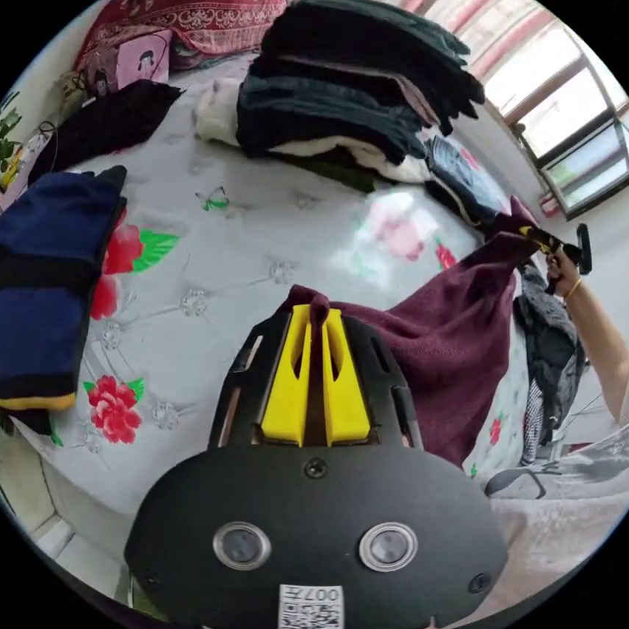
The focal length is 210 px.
The nearer to the camera, of the surface at <195, 330> and the surface at <255, 279>, is the surface at <195, 330>.
distance from the surface at <255, 279> to the surface at <195, 330> is roughly 10.2 centimetres
From the look of it, the surface at <211, 245> is 25.6 centimetres from the camera.
